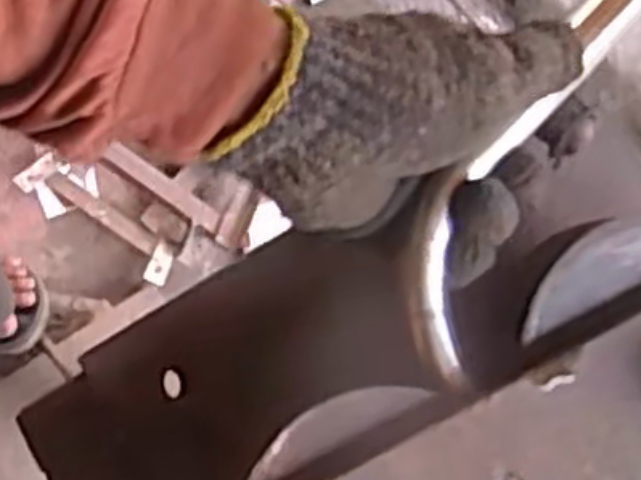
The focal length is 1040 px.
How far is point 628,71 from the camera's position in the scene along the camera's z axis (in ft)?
5.420

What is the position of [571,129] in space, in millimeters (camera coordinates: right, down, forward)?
(96, -46, 451)

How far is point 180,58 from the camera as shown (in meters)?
0.340

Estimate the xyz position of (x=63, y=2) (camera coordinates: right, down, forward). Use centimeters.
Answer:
(-8.2, -7.7, 32.4)

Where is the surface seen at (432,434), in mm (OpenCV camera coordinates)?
(33, 63, 375)

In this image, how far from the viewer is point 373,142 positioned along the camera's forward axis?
0.363m

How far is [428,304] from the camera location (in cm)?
40.1

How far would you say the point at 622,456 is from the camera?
0.398m

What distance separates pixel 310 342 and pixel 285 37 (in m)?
0.145

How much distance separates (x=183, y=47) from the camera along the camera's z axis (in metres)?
0.339

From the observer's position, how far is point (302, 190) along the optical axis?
0.375 m

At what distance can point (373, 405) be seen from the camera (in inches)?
14.93

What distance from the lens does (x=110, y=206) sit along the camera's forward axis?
132.3 cm
